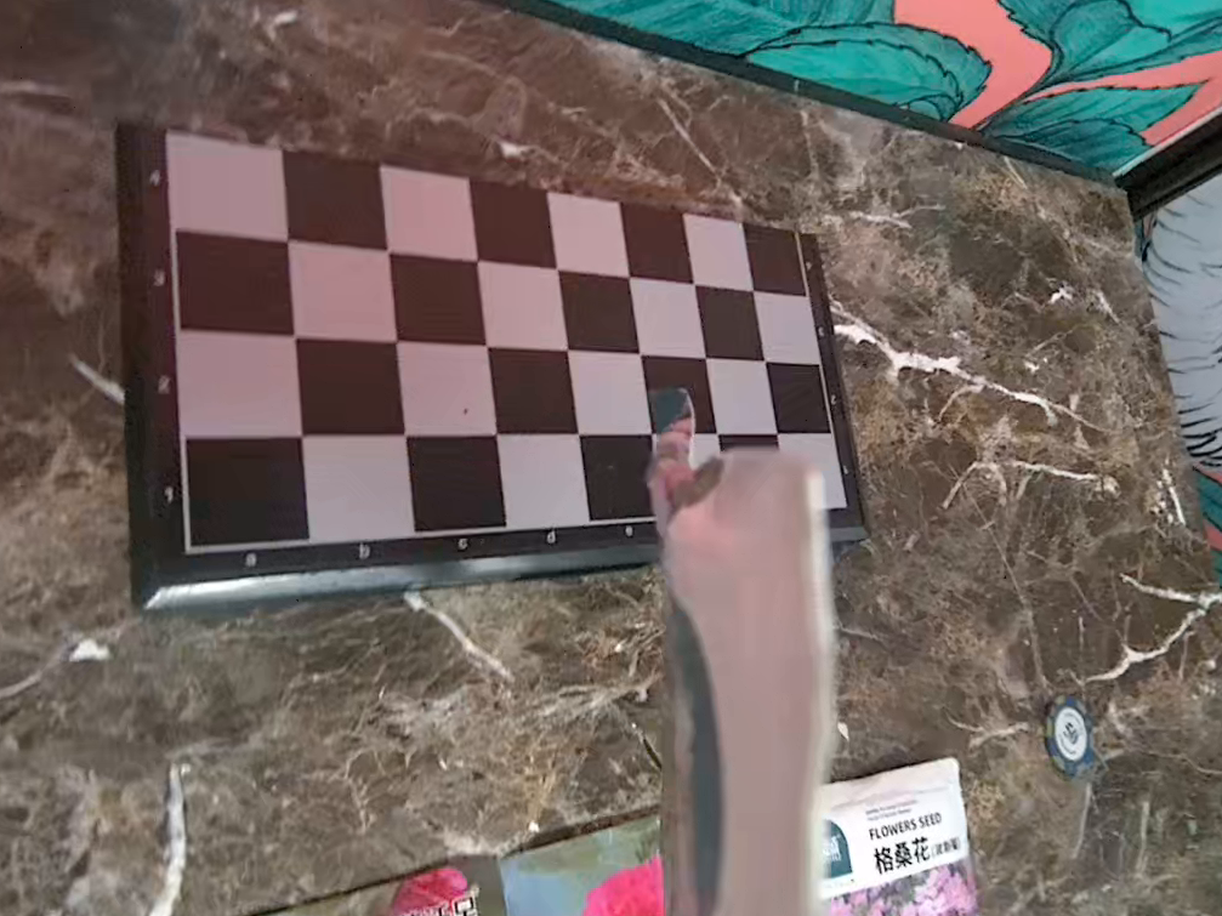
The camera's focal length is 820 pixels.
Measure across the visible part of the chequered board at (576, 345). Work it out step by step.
Physical size ≈ 26.4 cm
Edge pixels: (151, 352), (828, 341)
Apparent size = √((828 - 151)² + (352 - 341)²) = 677 px
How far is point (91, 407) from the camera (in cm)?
25.8
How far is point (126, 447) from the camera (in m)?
0.249
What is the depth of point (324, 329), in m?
0.271
